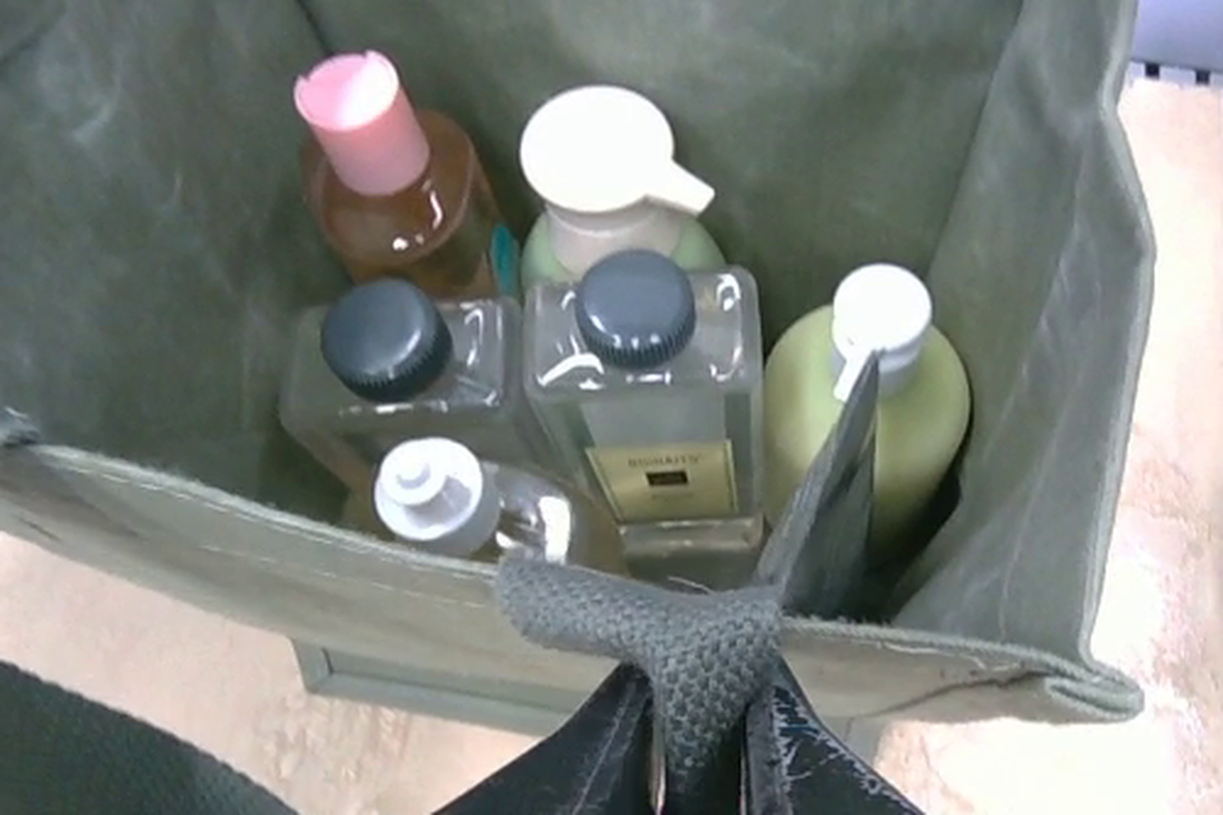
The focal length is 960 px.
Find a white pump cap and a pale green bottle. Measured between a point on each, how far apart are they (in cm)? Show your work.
White pump cap: at (436, 495), depth ≈ 25.1 cm
Pale green bottle: at (876, 316), depth ≈ 29.3 cm
Offset across the image ≈ 13.4 cm
Depth offset = 29.3 - 25.1 = 4.2 cm
Total distance = sqrt(offset across the image^2 + depth offset^2) = sqrt(13.4^2 + 4.2^2) = 14.0 cm
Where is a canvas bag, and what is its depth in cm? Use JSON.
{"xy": [886, 84], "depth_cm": 28.5}
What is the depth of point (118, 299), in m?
0.25
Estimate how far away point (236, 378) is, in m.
0.31
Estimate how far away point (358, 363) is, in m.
0.28
